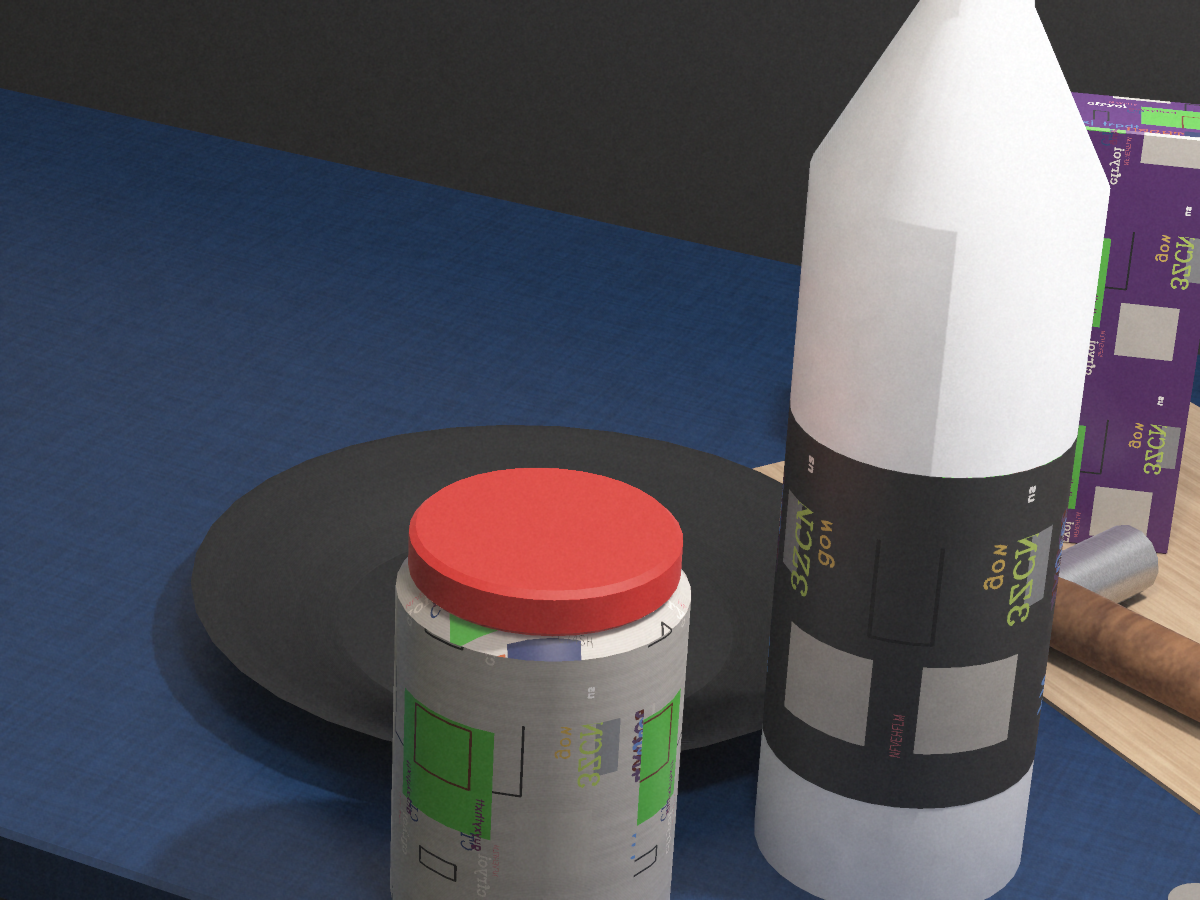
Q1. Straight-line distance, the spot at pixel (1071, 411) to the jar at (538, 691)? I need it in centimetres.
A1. 18.0

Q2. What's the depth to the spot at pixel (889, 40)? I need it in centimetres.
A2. 146.6

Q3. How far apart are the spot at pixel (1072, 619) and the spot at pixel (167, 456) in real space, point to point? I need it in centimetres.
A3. 37.4

